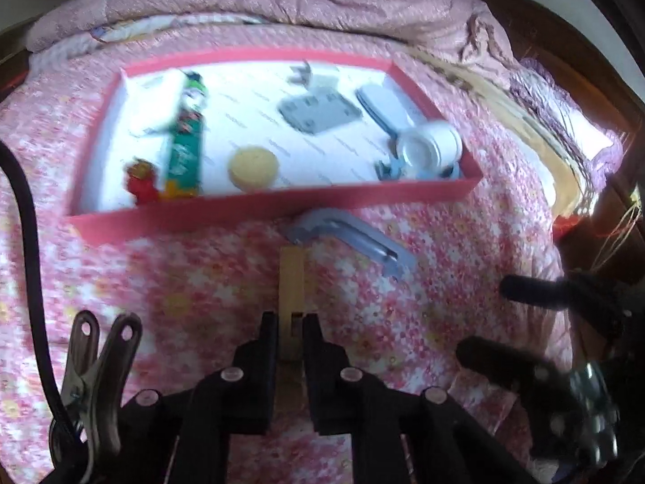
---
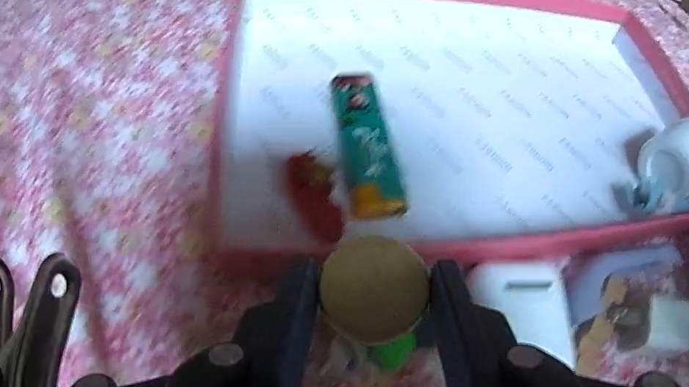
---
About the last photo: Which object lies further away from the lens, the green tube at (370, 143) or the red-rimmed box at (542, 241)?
The green tube is farther.

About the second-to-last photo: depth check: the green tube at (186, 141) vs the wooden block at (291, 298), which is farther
That would be the green tube.

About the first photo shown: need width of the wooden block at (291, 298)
I'd estimate 1.3 cm.

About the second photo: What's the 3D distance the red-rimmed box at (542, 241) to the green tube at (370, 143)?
My estimate is 8.6 cm.

